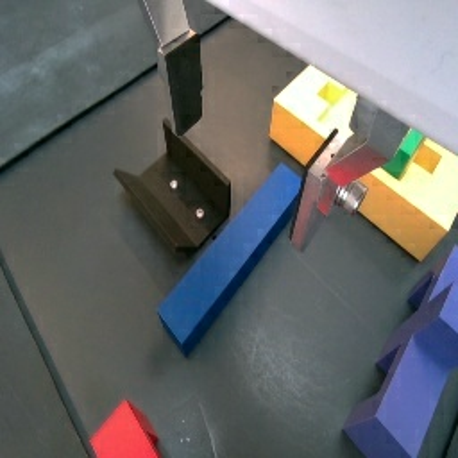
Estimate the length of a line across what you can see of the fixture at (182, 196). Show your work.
Real size ≈ 11.9 cm
Edges: (151, 165), (215, 229)
Size in the image = √((215 - 151)² + (229 - 165)²) = 91 px
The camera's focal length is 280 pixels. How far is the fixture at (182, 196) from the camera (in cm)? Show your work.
Depth = focal length · real size / size in the image = 280 · 11.9 / 91 = 36.6 cm
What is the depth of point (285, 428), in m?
0.256
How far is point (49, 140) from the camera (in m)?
0.416
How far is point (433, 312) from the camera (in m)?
0.211
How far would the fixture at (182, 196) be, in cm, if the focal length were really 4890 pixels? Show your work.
Depth = focal length · real size / size in the image = 4890 · 11.9 / 91 = 639.5 cm
